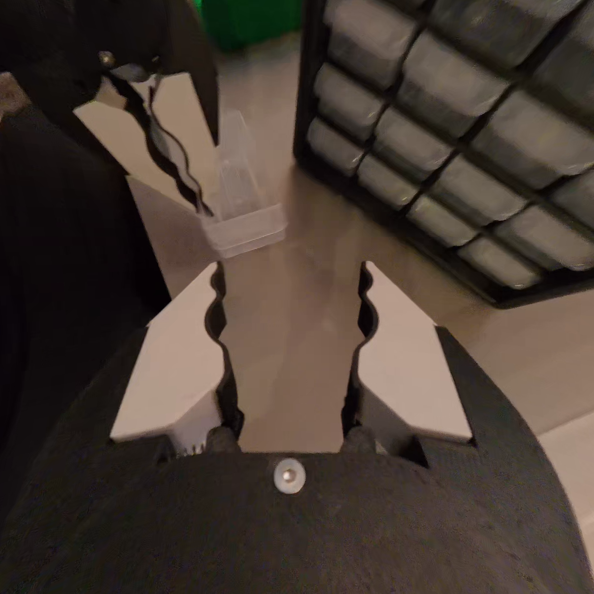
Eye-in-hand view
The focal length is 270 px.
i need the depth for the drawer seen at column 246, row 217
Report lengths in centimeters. 20.2 cm from the camera.
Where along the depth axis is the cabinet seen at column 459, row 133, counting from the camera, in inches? The depth is 7.0 in.
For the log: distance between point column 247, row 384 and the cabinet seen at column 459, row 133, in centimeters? Just about 24.7 cm.
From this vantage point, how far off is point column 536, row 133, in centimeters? Depth: 14.5 cm.
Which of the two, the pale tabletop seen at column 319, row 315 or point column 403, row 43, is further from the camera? The pale tabletop seen at column 319, row 315 is farther.
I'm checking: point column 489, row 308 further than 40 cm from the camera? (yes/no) no
